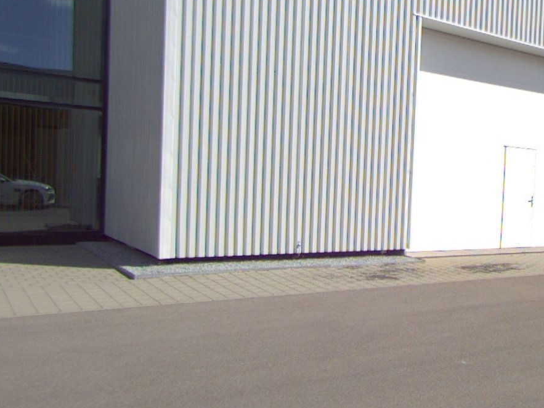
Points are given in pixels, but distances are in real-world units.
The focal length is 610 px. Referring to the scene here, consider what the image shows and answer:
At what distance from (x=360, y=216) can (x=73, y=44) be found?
851cm

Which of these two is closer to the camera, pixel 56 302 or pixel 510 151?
pixel 56 302

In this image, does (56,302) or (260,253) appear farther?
(260,253)

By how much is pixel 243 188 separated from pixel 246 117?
1.08 m

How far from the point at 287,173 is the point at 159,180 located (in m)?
2.06

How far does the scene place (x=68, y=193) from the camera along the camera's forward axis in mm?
12535

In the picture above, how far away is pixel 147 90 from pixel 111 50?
2702 mm

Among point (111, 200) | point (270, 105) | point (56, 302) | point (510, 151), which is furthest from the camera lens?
point (510, 151)

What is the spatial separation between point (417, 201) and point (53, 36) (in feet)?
24.3

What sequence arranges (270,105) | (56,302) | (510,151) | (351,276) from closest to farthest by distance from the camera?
1. (56,302)
2. (351,276)
3. (270,105)
4. (510,151)

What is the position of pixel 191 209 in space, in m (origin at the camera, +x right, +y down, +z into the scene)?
(-1.15, 0.08, 9.46)

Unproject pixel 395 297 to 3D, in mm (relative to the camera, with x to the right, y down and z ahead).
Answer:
(1560, 1138, 7555)

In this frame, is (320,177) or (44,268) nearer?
(44,268)

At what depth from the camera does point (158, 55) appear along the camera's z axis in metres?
9.06

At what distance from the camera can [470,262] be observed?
407 inches

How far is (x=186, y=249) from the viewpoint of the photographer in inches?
372

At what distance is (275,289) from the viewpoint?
25.4 ft

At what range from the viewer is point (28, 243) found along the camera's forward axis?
38.1 feet

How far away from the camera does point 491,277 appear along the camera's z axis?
29.6 feet

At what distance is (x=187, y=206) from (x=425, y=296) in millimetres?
3822

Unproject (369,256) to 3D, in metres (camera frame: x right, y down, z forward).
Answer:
(1.71, 0.88, 10.48)

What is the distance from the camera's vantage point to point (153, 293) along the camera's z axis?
7.48 m

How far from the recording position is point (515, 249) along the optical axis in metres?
12.3
